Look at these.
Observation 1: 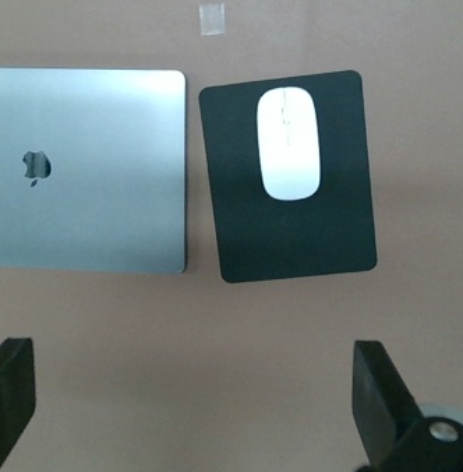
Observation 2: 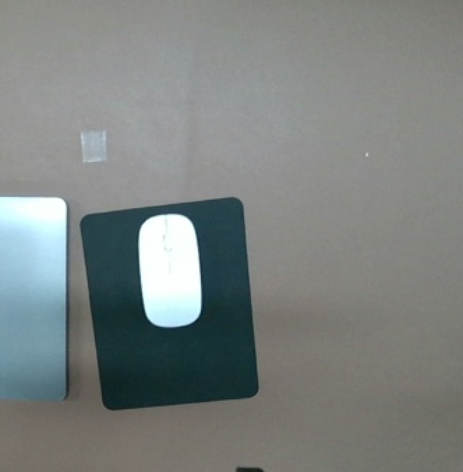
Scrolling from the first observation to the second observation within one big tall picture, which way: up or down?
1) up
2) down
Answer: 1) up
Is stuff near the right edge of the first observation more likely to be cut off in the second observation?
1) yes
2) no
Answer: 2) no
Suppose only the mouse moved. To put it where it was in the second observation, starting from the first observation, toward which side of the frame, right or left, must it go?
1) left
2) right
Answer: 1) left
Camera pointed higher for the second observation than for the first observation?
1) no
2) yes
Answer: 2) yes
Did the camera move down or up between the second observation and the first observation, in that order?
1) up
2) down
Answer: 2) down
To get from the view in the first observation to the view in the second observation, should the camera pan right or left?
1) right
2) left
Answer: 1) right
